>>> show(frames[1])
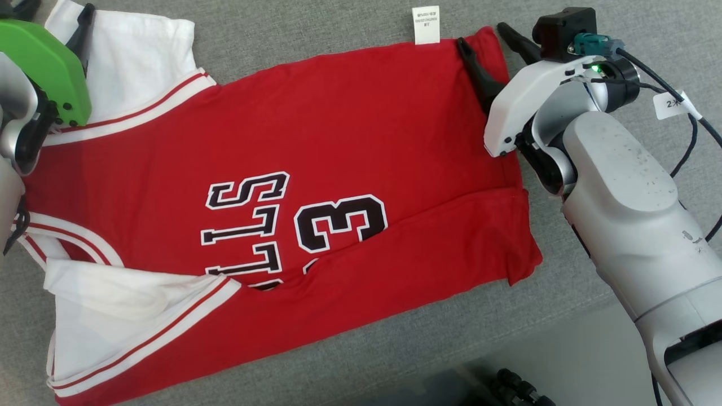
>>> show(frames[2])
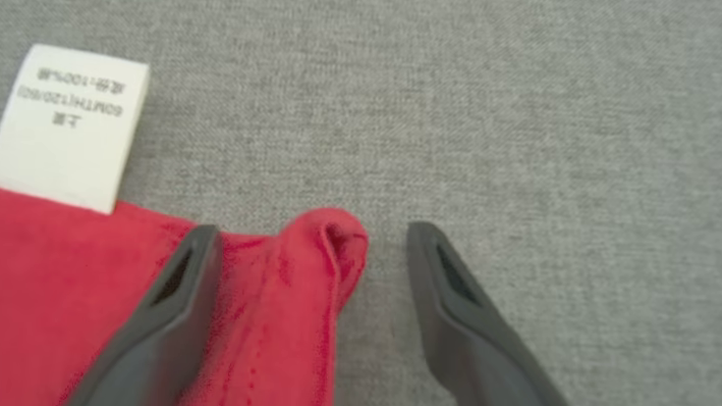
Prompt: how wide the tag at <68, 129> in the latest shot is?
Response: Approx. 2.7cm.

